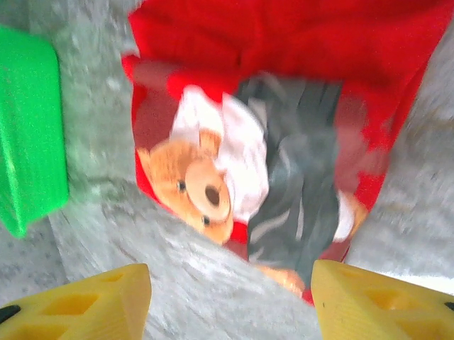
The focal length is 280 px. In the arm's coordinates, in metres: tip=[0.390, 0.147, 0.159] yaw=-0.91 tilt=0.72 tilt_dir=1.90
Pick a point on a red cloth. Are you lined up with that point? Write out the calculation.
Red cloth: at (374, 45)
Spot straight below the gripper: (336, 197)
Gap right in the image ≈ 0.010 m
Gap up in the image ≈ 0.088 m
Image right, in the arm's axes = (cos(yaw), sin(yaw)) = (cos(-0.91), sin(-0.91)) = (0.614, -0.790)
Image up, in the arm's axes = (-sin(yaw), cos(yaw)) = (0.790, 0.614)
Move = gap right · image right + gap up · image up = 0.010 · (0.614, -0.790) + 0.088 · (0.790, 0.614) = (0.076, 0.046) m
Target = tip + move = (0.390, 0.147) + (0.076, 0.046) = (0.466, 0.193) m
Length of the move = √(0.076² + 0.046²) = 0.089 m
Lined up (within 0.02 m)? 0.089 ≥ 0.02, so no
